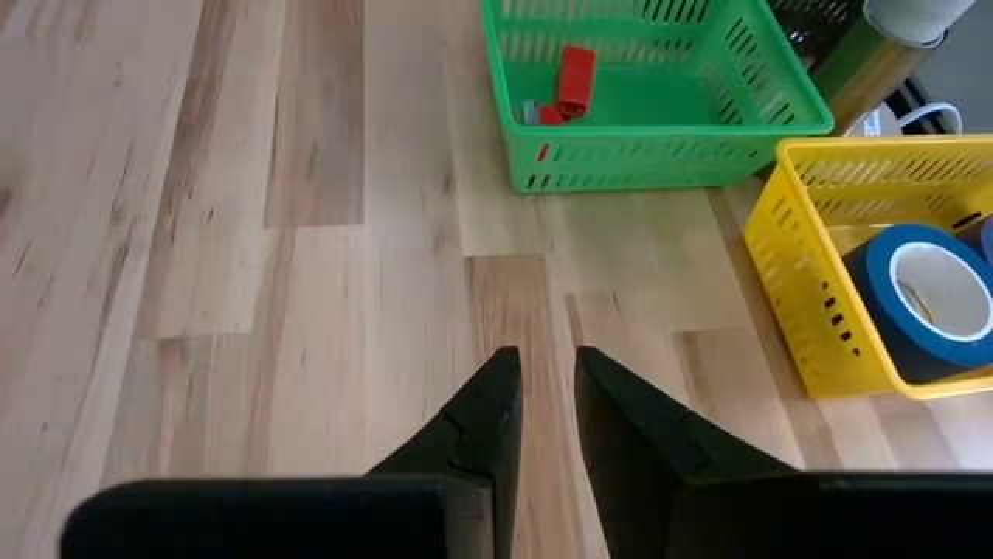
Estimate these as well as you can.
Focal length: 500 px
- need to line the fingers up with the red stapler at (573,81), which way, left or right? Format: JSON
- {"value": "right"}
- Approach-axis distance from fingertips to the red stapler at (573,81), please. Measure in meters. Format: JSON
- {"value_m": 0.192}
